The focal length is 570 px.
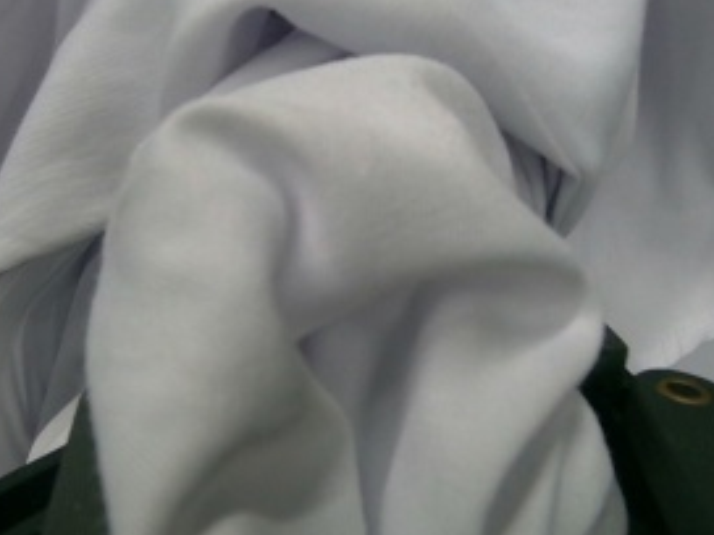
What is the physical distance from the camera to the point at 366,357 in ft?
0.228

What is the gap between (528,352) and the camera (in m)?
0.067

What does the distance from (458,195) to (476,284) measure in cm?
1.1

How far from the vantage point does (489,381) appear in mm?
66

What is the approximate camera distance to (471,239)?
6.5 cm

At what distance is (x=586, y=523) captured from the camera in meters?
0.066

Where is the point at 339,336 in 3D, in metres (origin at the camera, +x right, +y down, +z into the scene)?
(-0.002, 0.008, 0.069)

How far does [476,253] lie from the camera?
65mm

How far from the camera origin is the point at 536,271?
0.067 m

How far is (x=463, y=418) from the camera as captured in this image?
6.4 centimetres

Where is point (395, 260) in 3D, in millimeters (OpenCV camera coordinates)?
(4, -1, 64)

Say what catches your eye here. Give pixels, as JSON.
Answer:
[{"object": "cloth", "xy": [334, 274]}]
